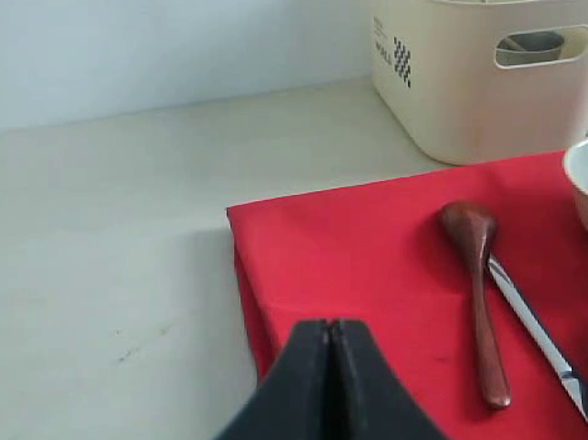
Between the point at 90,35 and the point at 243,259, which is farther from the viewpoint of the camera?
the point at 90,35

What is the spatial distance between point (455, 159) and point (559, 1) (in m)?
0.149

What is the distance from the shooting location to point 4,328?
40.9 centimetres

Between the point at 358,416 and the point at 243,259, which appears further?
the point at 243,259

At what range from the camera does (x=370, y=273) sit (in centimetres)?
41.1

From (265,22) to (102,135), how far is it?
201 millimetres

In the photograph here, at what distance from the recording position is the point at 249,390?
0.350m

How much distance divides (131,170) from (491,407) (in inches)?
14.78

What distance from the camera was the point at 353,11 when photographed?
25.94 inches

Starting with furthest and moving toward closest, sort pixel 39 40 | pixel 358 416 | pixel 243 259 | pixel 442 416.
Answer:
pixel 39 40 > pixel 243 259 > pixel 442 416 > pixel 358 416

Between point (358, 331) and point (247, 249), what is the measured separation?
0.319 m

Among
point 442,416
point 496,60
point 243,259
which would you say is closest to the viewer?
point 442,416

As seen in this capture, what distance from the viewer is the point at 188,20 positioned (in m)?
0.624

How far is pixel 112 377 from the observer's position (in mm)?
367

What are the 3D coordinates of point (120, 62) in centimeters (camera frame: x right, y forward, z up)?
(-17.4, 63.2, 15.9)

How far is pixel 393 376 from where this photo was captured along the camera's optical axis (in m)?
0.094

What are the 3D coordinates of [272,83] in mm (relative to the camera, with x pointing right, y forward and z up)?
(-24, 683, 151)

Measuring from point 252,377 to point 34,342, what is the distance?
14.1 cm

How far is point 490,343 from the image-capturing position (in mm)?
354

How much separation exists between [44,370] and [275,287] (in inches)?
5.58

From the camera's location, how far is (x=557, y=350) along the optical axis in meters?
0.350

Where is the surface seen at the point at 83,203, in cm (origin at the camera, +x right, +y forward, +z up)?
(-17.3, 52.6, 1.4)
